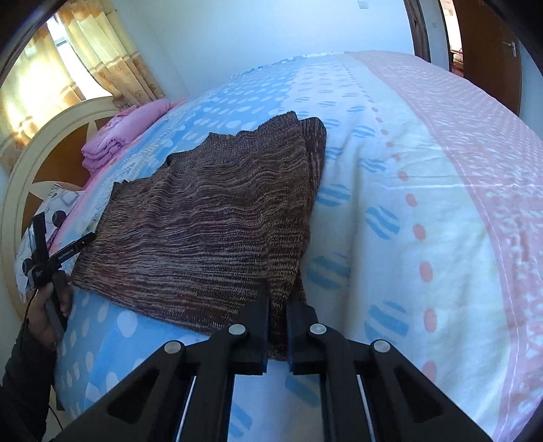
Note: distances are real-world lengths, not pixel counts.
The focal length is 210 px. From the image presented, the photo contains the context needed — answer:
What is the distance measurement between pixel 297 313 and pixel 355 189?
0.410ft

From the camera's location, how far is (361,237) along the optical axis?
138mm

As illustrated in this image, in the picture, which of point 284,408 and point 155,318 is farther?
point 155,318

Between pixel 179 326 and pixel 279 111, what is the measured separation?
34.7cm

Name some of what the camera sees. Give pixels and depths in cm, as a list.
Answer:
- brown knit garment (210, 217): 18.9 cm

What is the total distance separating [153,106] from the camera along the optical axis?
0.986 m

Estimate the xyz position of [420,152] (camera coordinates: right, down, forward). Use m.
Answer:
(0.159, -0.088, 0.172)

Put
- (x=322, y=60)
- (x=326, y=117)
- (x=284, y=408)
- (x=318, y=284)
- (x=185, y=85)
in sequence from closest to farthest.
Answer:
(x=284, y=408), (x=318, y=284), (x=326, y=117), (x=322, y=60), (x=185, y=85)

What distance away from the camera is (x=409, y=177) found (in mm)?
158

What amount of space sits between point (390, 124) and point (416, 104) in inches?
4.37

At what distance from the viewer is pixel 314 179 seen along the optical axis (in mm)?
181

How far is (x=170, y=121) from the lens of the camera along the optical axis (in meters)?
0.669

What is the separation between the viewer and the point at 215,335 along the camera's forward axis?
0.232 ft

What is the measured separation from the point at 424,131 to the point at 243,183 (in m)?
0.236

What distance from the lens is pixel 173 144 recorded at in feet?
1.456

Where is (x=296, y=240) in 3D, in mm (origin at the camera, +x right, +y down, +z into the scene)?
(14, 4, 130)

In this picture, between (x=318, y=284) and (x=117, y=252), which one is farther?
(x=117, y=252)

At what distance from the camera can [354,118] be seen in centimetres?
24.4
